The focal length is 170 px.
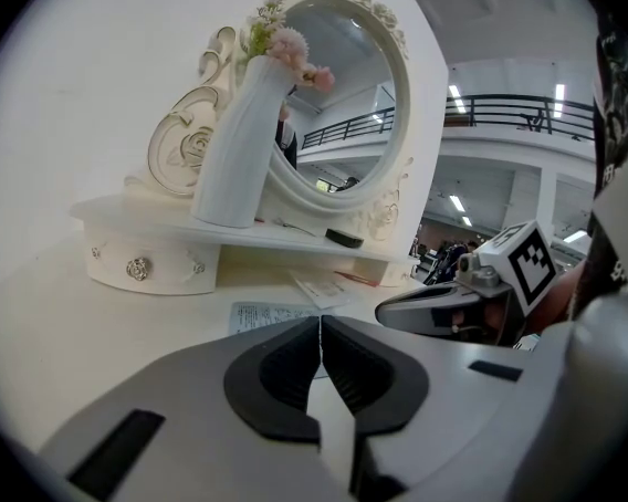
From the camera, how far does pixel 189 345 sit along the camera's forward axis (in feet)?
0.391

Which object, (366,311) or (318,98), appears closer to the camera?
(366,311)

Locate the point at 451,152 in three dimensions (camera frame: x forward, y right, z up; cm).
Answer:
(211.7, 242.9, 172.8)

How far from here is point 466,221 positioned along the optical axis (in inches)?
142.54

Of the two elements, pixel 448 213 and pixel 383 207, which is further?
pixel 448 213

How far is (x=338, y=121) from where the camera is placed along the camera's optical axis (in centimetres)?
346.0

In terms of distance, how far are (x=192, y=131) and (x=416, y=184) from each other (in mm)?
709

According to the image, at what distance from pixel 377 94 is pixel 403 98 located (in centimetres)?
415.3

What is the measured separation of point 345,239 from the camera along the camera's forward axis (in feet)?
1.053

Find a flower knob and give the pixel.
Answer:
(136, 270)

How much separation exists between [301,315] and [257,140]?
0.235m

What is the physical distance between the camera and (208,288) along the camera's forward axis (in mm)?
194

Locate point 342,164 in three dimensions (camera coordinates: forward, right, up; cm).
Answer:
(373.0, 68.2, 212.9)

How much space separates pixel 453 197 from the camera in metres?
3.227

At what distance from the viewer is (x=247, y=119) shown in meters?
0.160

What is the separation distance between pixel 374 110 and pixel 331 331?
4493 mm

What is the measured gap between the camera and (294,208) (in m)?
0.332

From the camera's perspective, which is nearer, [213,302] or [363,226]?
[213,302]
